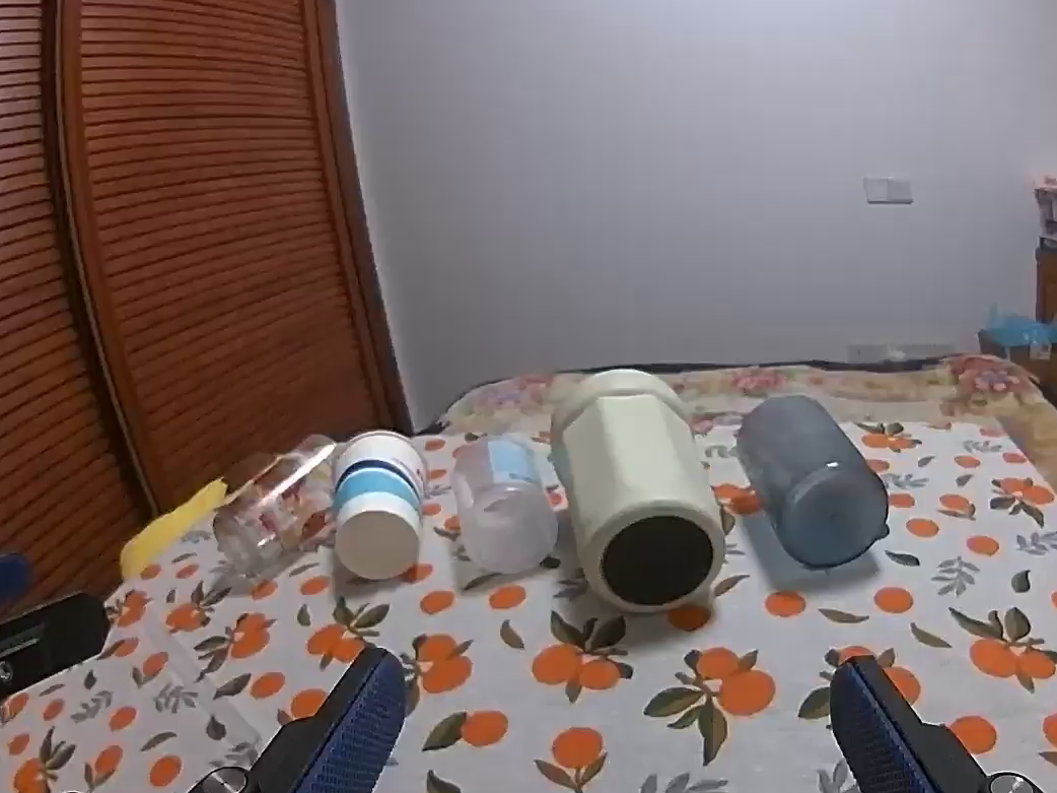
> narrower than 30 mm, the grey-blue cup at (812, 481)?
Nope.
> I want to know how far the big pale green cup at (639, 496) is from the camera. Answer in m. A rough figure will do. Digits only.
0.28
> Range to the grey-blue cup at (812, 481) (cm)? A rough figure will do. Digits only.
30
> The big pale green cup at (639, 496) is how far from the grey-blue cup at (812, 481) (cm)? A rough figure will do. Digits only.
9
